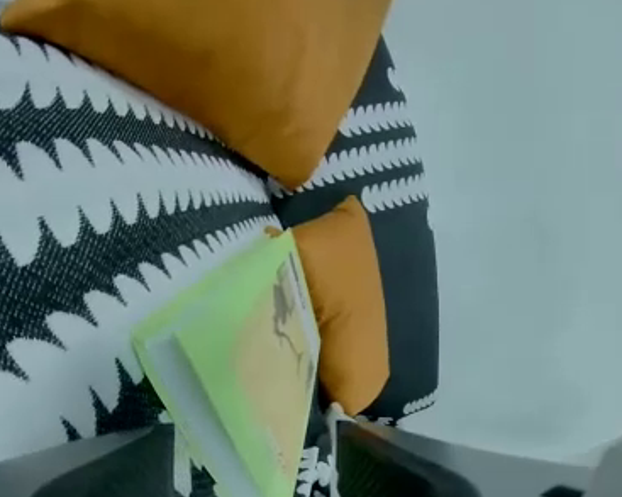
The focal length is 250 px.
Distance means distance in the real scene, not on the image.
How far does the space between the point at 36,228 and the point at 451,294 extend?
2.312ft

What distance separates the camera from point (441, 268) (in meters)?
0.586

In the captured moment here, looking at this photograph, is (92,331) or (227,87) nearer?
(92,331)

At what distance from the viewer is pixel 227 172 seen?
25.8 cm

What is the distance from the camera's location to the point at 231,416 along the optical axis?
0.306ft

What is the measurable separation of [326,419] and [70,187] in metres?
0.425

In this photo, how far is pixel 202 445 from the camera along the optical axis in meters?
0.088

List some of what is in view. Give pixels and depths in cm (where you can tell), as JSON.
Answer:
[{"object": "book", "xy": [238, 370], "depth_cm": 11.2}, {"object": "orange cushion", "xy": [212, 5]}]

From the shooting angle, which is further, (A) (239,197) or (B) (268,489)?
(A) (239,197)

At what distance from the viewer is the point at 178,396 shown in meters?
0.084

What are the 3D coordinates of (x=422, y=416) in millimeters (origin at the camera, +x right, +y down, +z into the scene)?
(388, 520, 704)

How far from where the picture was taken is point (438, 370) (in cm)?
62.1

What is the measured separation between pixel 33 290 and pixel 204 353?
0.221ft

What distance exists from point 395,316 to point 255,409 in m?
0.456

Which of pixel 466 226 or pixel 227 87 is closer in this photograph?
pixel 227 87

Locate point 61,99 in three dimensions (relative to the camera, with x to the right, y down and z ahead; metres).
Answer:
(-0.106, -0.076, 0.078)

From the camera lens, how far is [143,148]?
0.130 m

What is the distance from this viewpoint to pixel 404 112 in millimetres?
469
